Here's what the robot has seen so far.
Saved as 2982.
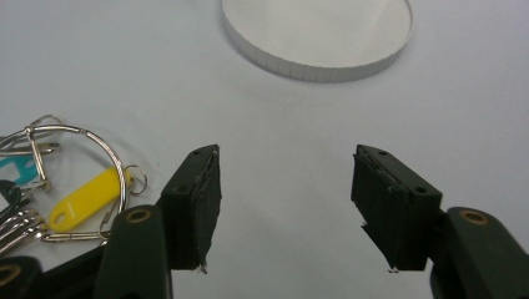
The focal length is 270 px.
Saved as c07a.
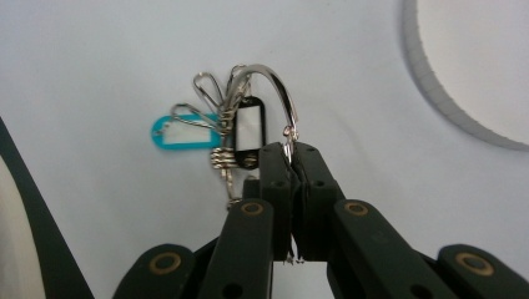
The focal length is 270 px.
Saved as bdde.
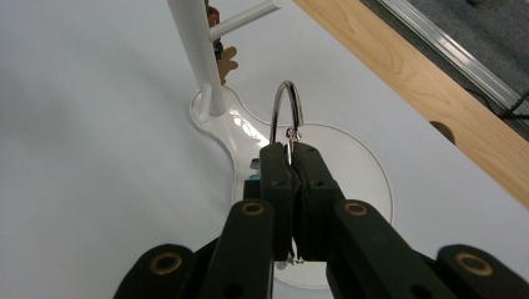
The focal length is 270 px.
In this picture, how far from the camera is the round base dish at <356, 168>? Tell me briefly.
It's 0.293 m away.
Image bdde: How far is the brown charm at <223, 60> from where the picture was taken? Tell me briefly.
It's 0.254 m away.
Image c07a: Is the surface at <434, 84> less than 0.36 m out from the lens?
yes
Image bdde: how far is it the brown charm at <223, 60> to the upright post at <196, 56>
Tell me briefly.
Best guess: 0.066 m.
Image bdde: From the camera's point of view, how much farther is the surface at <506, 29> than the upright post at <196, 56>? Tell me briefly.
It's 0.913 m deeper.
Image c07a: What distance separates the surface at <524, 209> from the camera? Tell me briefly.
That's 0.176 m.
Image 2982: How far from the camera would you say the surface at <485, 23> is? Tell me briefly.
0.252 m from the camera.
